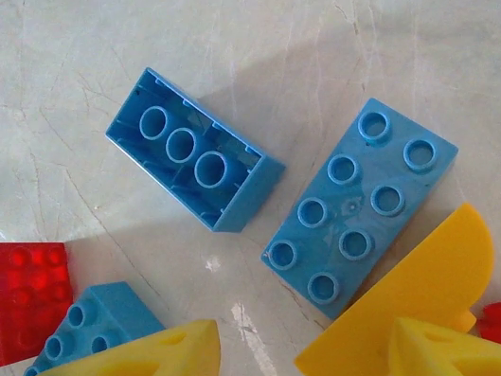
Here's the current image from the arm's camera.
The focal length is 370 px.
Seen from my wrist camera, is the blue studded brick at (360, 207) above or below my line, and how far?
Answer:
2.0 centimeters up
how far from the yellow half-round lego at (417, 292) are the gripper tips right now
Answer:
roughly 3.1 centimeters
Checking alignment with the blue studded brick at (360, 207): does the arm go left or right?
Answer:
right
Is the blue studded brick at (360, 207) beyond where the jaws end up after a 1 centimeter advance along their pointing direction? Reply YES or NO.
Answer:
YES
